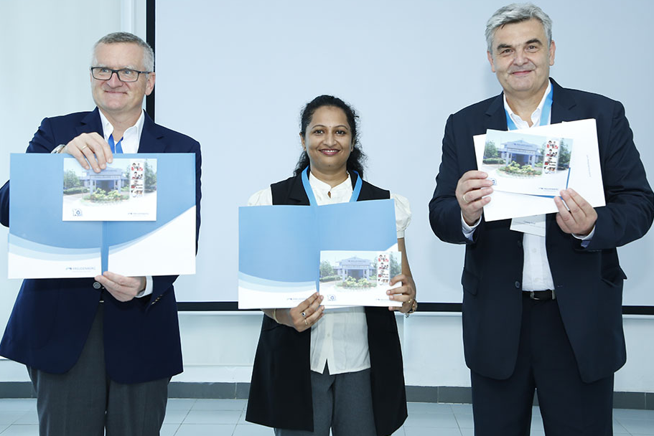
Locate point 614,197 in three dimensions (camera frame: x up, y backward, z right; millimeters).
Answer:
(63, -1705, 877)

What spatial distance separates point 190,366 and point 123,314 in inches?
101

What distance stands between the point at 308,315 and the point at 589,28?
315 cm

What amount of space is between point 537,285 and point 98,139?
4.52 ft

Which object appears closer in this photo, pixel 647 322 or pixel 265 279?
pixel 265 279

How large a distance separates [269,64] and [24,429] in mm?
2867

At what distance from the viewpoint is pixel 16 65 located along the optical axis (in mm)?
3967

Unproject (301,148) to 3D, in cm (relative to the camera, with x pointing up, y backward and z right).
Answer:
(49, -387, -18)

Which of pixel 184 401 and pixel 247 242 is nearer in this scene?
pixel 247 242

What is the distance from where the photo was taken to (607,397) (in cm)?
171

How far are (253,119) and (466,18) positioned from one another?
1.62 meters

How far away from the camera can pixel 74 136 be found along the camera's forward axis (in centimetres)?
172

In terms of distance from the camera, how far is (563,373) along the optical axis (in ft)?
5.57

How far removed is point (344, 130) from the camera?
2.04 m

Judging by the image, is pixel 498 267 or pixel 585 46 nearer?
pixel 498 267

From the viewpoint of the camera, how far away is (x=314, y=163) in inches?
80.5

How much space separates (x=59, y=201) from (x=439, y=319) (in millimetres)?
3006

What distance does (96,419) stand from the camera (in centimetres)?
165

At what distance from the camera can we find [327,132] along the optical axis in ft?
6.63

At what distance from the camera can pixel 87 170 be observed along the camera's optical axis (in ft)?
5.18

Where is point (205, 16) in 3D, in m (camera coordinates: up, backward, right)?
(1.40, -3.84, -0.84)
